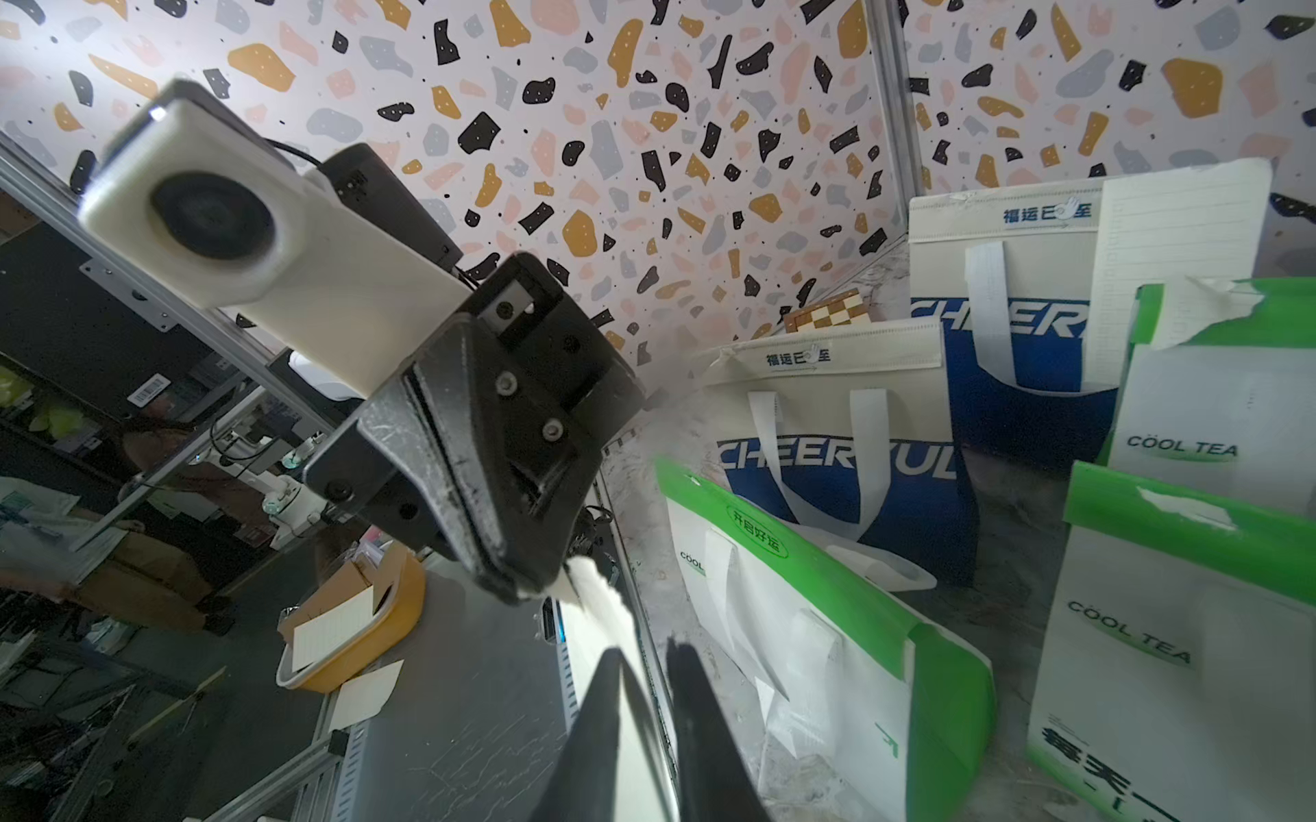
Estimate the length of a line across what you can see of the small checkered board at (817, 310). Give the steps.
Physical size ≈ 11.9 cm
Edges: (787, 314), (865, 305)
Apparent size = √((865 − 787)² + (314 − 305)²) = 79 px
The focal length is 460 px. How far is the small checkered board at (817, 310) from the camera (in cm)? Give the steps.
Depth = focal length × physical size ÷ apparent size = 460 × 11.9 ÷ 79 = 69.3 cm
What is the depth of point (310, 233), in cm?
11.9
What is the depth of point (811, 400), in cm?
37.0
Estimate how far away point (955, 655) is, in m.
0.251
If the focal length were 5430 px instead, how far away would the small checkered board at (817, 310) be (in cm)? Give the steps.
Depth = focal length × physical size ÷ apparent size = 5430 × 11.9 ÷ 79 = 817.9 cm
